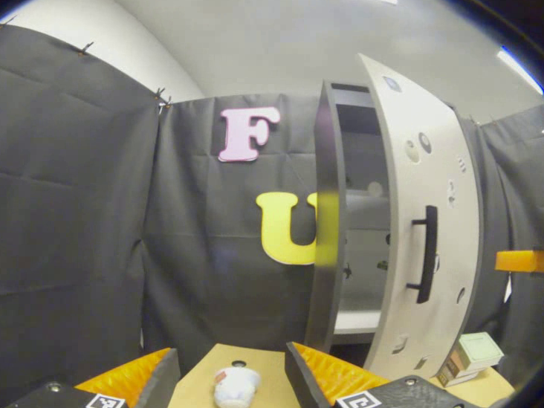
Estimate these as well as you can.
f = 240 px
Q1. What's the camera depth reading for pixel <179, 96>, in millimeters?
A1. About 1842 mm.

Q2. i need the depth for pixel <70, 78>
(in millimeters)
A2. About 532 mm.

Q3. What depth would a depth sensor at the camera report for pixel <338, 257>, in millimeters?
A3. About 437 mm.

